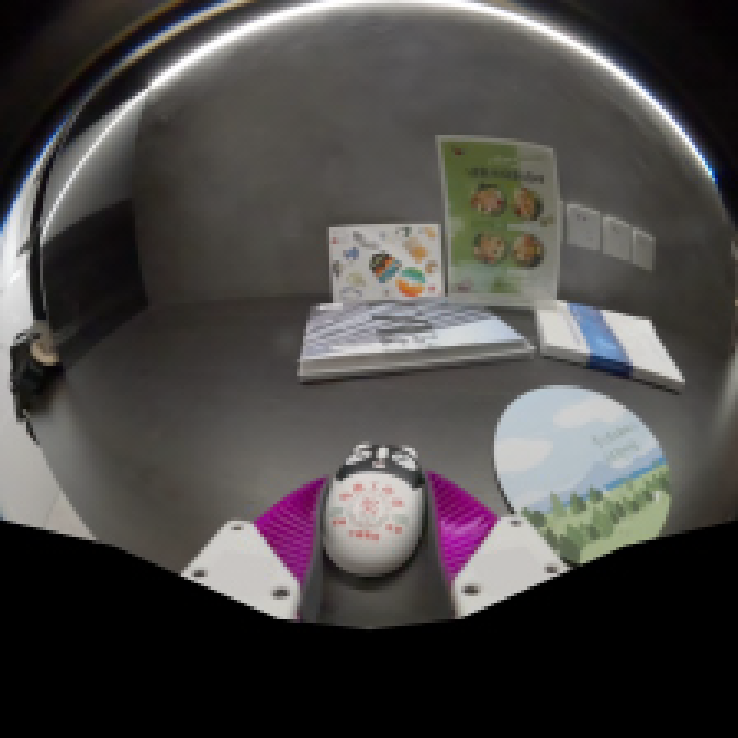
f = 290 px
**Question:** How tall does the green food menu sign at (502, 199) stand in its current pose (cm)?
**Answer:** 31.4

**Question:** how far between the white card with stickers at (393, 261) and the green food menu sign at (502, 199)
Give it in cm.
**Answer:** 23.9

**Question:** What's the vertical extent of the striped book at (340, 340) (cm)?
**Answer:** 1.8

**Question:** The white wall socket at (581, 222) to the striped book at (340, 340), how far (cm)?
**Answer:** 55.0

